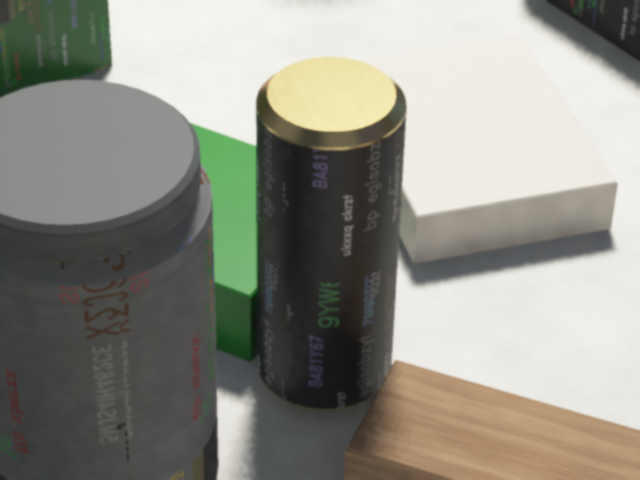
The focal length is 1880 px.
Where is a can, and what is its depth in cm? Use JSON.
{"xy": [327, 230], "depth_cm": 66.1}
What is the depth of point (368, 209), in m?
0.660
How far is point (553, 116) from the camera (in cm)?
83.0
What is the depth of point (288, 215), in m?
0.662
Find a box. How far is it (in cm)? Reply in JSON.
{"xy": [491, 153], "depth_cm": 80.8}
